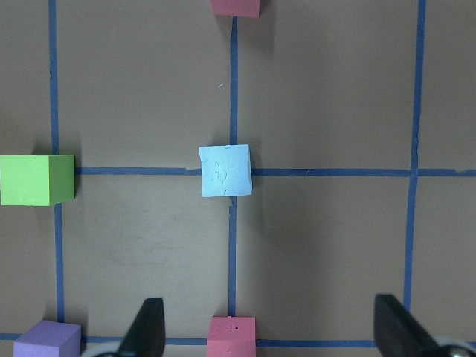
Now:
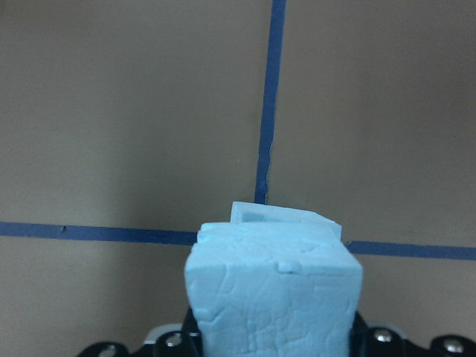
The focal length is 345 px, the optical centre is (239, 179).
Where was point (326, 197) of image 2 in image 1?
[452, 145]
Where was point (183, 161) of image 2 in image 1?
[371, 130]
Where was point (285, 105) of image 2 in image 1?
[426, 95]
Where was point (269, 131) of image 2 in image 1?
[418, 110]
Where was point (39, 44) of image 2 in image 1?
[292, 73]
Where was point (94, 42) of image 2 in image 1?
[322, 69]
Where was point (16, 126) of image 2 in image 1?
[282, 117]
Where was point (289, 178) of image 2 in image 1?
[430, 135]
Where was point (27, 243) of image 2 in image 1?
[289, 179]
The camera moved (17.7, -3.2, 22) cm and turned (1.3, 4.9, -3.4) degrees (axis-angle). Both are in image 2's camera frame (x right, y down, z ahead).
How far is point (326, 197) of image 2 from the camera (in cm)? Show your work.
Same point in image 1: (452, 145)
Lens distortion: small
Corrected for the turn = (452, 145) rotated by (-1.3, -4.9, 3.4) degrees = (414, 166)
Shift in x = 414 - 326 = 88 px
Pixels from centre = 414 - 239 = 175 px
Depth = (focal length * move right - pixels from centre * move ahead) / shift = (345 * 17.7 - 175 * 22) / 88 = (6106.5 - 3850) / 88 = 2256.5 / 88 = 25.6 cm
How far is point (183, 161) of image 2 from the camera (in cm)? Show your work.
Same point in image 1: (371, 130)
Lens distortion: small
Corrected for the turn = (371, 130) rotated by (-1.3, -4.9, 3.4) degrees = (340, 146)
Shift in x = 340 - 183 = 157 px
Pixels from centre = 340 - 239 = 101 px
Depth = (focal length * move right - pixels from centre * move ahead) / shift = (345 * 17.7 - 101 * 22) / 157 = (6106.5 - 2222) / 157 = 3884.5 / 157 = 24.7 cm
